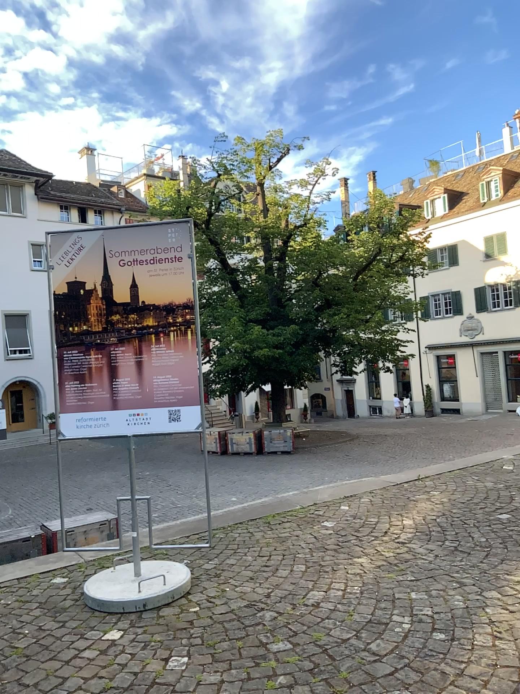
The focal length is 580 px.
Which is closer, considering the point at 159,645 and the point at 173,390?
the point at 159,645

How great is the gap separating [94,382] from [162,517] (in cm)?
161

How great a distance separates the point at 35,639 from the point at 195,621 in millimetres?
806

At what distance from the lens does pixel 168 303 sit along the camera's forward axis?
360 cm

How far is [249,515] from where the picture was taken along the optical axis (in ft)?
15.8

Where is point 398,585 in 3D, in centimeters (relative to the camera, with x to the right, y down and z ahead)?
(80, 142, 335)

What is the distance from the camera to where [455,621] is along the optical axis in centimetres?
288

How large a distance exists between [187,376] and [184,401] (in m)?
0.15

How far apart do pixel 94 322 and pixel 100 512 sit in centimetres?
206

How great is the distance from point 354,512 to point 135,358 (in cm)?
241

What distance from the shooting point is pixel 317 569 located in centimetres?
368

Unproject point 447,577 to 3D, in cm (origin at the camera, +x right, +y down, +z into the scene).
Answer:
(111, 140, 342)

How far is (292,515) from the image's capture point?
4848 mm

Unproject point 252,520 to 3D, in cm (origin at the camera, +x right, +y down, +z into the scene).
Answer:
(-6, 149, 477)

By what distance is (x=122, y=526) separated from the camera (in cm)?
459

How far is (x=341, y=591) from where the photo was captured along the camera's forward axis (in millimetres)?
3320

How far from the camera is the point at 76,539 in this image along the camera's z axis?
4402 millimetres

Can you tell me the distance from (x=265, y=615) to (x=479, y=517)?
2.25m

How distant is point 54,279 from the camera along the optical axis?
11.8ft
